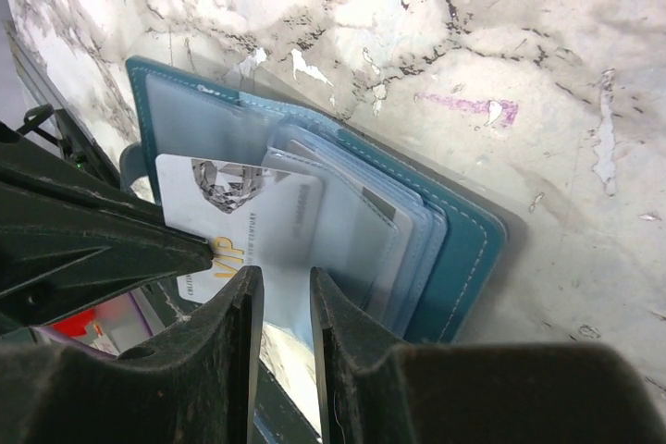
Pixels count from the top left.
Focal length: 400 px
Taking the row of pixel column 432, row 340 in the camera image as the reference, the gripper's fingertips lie above it.
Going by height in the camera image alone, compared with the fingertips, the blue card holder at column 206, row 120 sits higher.
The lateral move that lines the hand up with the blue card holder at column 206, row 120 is 3cm to the left.
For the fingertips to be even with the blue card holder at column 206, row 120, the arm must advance 6cm.
